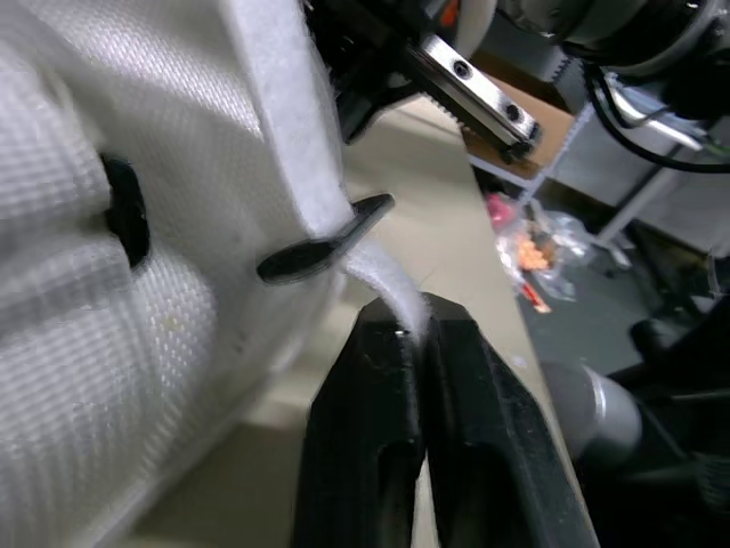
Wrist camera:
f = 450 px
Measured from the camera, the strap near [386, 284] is 7.2 cm away.
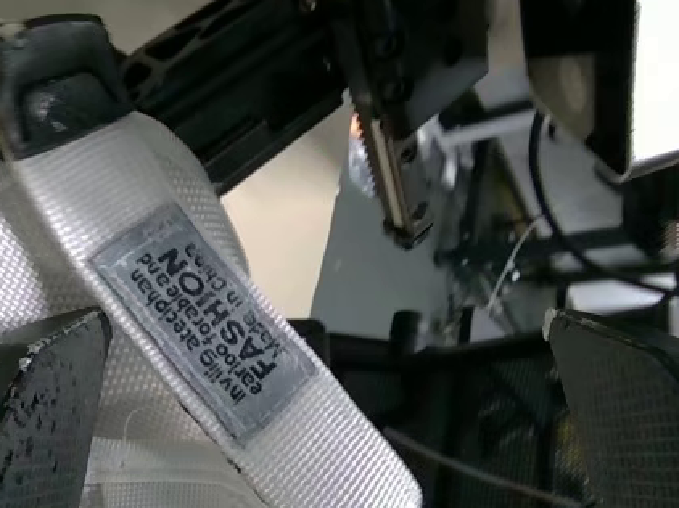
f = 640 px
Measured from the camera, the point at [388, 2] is 12.5 cm away.
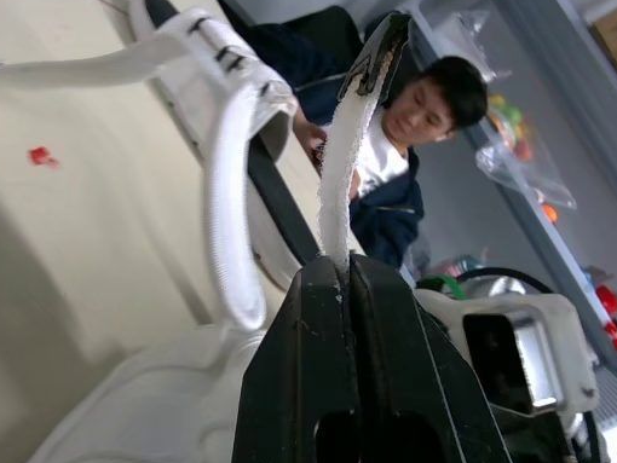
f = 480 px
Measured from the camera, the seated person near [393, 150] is 121.8 cm away.
